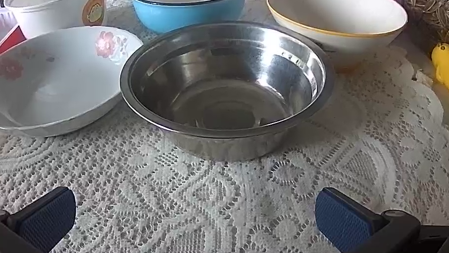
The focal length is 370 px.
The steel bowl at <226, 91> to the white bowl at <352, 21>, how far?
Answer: Roughly 18.5 cm in a straight line.
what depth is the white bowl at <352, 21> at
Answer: 40.7 cm, roughly.
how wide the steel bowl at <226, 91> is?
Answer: I'd say 15.8 cm.
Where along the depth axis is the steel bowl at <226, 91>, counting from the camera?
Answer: Depth: 36.1 cm.
